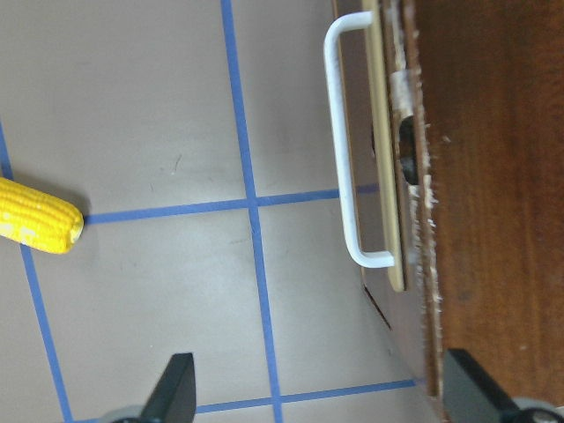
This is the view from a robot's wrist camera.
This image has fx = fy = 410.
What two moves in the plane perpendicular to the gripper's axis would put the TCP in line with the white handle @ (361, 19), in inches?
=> Move the gripper 1.3 inches right and 6.5 inches up.
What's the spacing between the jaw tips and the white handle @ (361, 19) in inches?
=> Something like 7.9 inches.
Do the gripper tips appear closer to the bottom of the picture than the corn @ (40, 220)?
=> Yes.
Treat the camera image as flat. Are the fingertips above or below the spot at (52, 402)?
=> The fingertips appear above the spot at (52, 402) in the camera image.
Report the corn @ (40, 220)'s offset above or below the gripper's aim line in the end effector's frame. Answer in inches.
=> The TCP, moving up or down in the tool frame to center on the corn @ (40, 220), needs to go 1.0 inches up.
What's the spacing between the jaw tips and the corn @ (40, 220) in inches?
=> Something like 13.0 inches.
